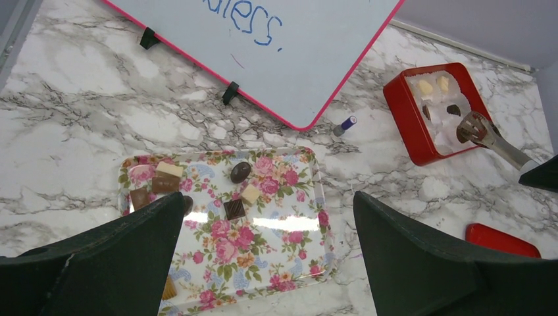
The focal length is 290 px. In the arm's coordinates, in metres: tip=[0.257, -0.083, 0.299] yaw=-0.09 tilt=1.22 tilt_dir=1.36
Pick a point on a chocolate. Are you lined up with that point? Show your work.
Chocolate: at (241, 171)
Spot straight below the gripper: (214, 237)
Error right in the image ≈ 0.031 m
Error up in the image ≈ 0.094 m
Image right, in the arm's axes = (cos(yaw), sin(yaw)) = (cos(-0.09), sin(-0.09)) = (0.996, -0.090)
Image up, in the arm's axes = (-sin(yaw), cos(yaw)) = (0.090, 0.996)
Move = error right × image right + error up × image up = 0.031 × (0.996, -0.090) + 0.094 × (0.090, 0.996) = (0.039, 0.091) m
New position = tip + move = (0.257, -0.083) + (0.039, 0.091) = (0.296, 0.008) m
Length of the move = √(0.039² + 0.091²) = 0.099 m
Lined up (within 0.02 m)? 0.099 ≥ 0.02, so no
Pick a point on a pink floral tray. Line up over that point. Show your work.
Pink floral tray: at (260, 255)
Spot straight below the gripper: (214, 237)
Error right in the image ≈ 0.068 m
Error up in the image ≈ -0.023 m
Image right, in the arm's axes = (cos(yaw), sin(yaw)) = (cos(-0.09), sin(-0.09)) = (0.996, -0.090)
Image up, in the arm's axes = (-sin(yaw), cos(yaw)) = (0.090, 0.996)
Move = error right × image right + error up × image up = 0.068 × (0.996, -0.090) + (-0.023) × (0.090, 0.996) = (0.066, -0.029) m
New position = tip + move = (0.257, -0.083) + (0.066, -0.029) = (0.323, -0.112) m
Length of the move = √(0.066² + (-0.029)²) = 0.072 m
Lined up already (within 0.02 m)? 0.072 ≥ 0.02, so no
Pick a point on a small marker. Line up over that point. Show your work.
Small marker: at (343, 126)
Spot straight below the gripper: (214, 237)
Error right in the image ≈ 0.203 m
Error up in the image ≈ 0.187 m
Image right, in the arm's axes = (cos(yaw), sin(yaw)) = (cos(-0.09), sin(-0.09)) = (0.996, -0.090)
Image up, in the arm's axes = (-sin(yaw), cos(yaw)) = (0.090, 0.996)
Move = error right × image right + error up × image up = 0.203 × (0.996, -0.090) + 0.187 × (0.090, 0.996) = (0.219, 0.168) m
New position = tip + move = (0.257, -0.083) + (0.219, 0.168) = (0.476, 0.085) m
Length of the move = √(0.219² + 0.168²) = 0.276 m
Lined up already (within 0.02 m)? 0.276 ≥ 0.02, so no
